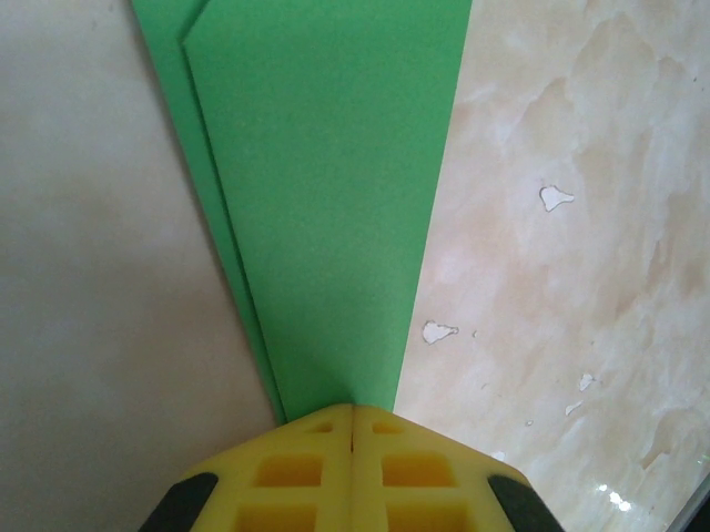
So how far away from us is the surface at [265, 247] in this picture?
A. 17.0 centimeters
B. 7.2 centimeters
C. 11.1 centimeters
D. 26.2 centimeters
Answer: B.
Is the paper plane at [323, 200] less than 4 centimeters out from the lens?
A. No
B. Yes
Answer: A.
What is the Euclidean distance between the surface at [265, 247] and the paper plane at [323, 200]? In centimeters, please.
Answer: 1.3 centimeters
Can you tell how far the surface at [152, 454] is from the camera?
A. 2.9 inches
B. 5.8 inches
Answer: A.
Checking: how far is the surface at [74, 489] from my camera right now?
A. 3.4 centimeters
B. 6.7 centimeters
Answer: B.
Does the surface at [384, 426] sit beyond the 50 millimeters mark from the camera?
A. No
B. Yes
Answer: B.
